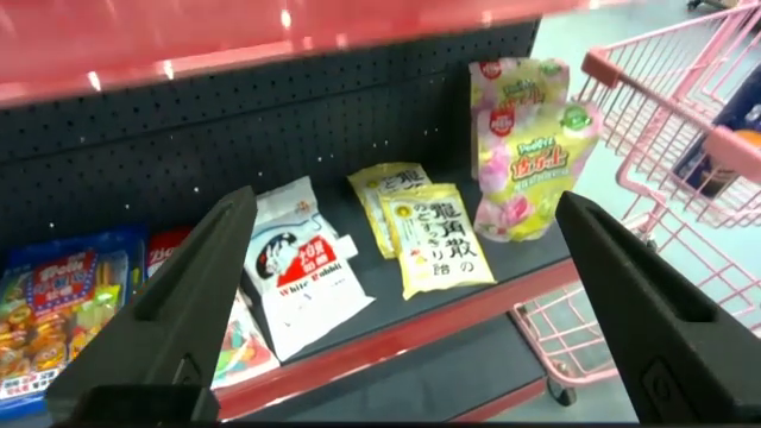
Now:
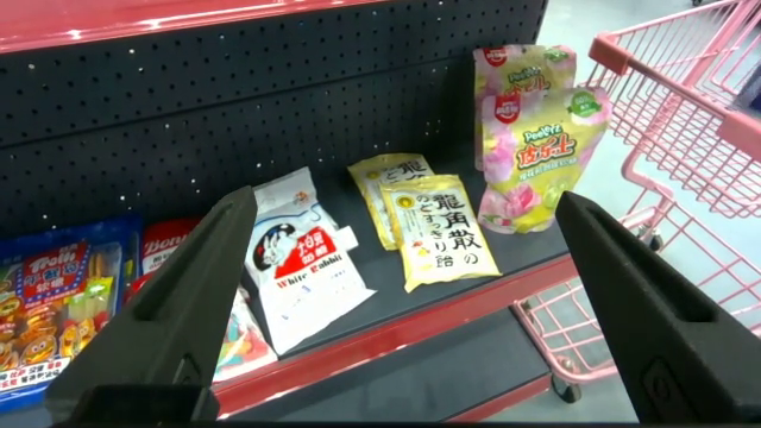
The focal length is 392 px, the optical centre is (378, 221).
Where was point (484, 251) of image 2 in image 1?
[480, 259]
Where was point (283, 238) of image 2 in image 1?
[285, 247]
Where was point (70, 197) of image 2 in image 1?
[78, 208]
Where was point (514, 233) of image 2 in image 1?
[509, 241]
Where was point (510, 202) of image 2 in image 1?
[505, 212]
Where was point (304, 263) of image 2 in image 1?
[306, 271]
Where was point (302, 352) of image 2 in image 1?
[304, 358]
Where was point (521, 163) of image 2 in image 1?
[515, 174]
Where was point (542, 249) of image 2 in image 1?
[537, 256]
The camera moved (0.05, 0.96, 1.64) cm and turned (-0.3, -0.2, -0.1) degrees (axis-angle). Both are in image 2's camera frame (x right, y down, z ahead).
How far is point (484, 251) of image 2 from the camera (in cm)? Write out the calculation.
In image 1: (480, 259)
Lens distortion: small
Without the rotation = (480, 259) rotated by (0.3, 0.2, 0.1) degrees = (481, 257)
Parallax in y = 257 − 251 = 6 px, too small to triangulate
Depth ≈ 53.9 cm
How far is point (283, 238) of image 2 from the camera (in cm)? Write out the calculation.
In image 1: (285, 247)
Lens distortion: small
Without the rotation = (285, 247) rotated by (0.3, 0.2, 0.1) degrees = (286, 245)
Parallax in y = 245 − 238 = 7 px, too small to triangulate
Depth ≈ 50.8 cm
